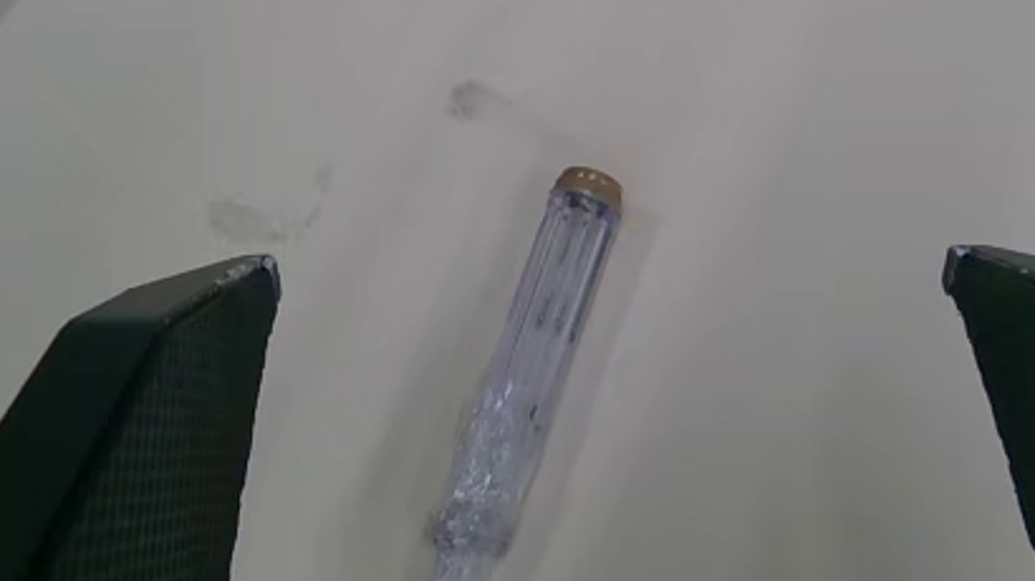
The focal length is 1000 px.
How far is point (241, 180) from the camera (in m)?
0.198
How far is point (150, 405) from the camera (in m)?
0.069
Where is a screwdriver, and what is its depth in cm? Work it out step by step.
Pixel: (503, 438)
Endpoints: (453, 471), (523, 495)
Size in the image = sqrt((523 - 453)**2 + (495 - 471)**2) = 74 px
Real size ~ 1.2 cm
Depth = focal length * real size / size in the image = 1000 * 1.2 / 74 = 16.2 cm
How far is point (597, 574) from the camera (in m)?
0.154
